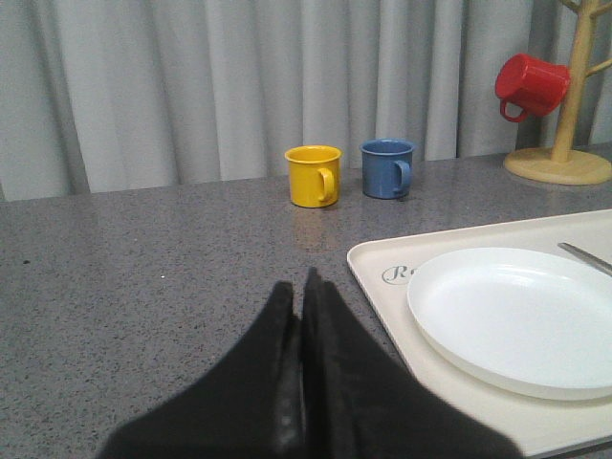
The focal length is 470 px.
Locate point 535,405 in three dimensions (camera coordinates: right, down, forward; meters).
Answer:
(0.150, 0.130, 0.310)

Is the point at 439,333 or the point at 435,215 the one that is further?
the point at 435,215

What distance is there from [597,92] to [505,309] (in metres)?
0.608

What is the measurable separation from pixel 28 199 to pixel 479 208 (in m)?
0.656

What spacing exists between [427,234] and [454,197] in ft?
0.515

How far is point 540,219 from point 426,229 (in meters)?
0.128

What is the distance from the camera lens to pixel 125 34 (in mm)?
653

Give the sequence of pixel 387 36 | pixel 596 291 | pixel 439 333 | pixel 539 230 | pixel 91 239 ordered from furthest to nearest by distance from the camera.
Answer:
pixel 387 36, pixel 91 239, pixel 539 230, pixel 596 291, pixel 439 333

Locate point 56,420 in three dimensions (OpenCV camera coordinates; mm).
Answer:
(-169, 143, 319)

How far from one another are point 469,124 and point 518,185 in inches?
6.97

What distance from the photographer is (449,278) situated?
17.52 inches

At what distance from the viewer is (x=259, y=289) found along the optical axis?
0.457m

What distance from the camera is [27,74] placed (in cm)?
64.9

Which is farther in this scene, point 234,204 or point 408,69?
point 408,69

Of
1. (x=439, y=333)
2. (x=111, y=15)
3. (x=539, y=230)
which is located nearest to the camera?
(x=439, y=333)

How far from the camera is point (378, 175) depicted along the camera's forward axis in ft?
2.138

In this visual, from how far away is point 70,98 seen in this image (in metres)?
0.676

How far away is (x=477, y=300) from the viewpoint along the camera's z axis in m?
0.418

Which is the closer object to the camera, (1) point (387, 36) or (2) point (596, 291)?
(2) point (596, 291)

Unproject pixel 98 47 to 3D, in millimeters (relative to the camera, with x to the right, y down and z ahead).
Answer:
(-287, -222, 652)

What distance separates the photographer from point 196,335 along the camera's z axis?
0.395 m

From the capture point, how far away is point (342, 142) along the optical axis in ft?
2.568

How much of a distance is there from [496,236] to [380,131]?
1.013 ft
